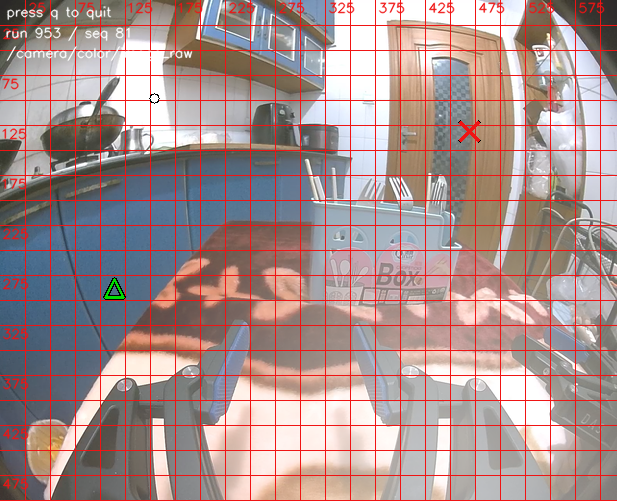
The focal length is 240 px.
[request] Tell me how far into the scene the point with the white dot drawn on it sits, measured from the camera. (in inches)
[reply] 29.9 inches
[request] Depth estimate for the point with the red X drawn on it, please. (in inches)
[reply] 41.7 inches
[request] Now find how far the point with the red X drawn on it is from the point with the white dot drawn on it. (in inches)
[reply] 70.2 inches
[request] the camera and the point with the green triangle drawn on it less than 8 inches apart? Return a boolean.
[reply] False
